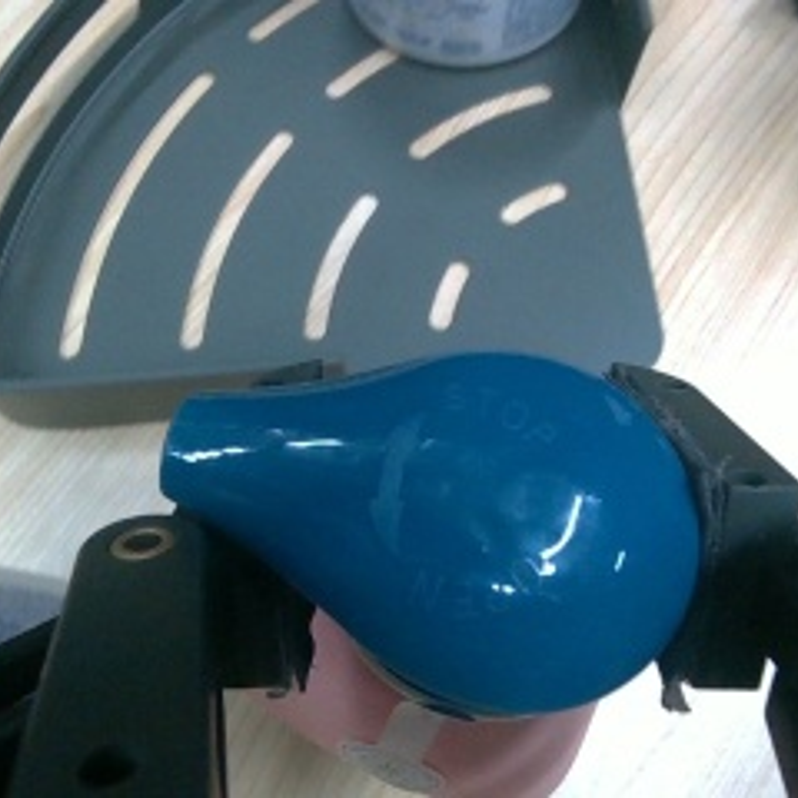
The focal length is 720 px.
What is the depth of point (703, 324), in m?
0.23
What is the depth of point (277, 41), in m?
0.27
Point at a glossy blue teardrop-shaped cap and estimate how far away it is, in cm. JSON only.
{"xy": [443, 513], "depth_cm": 7.4}
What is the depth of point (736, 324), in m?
0.23
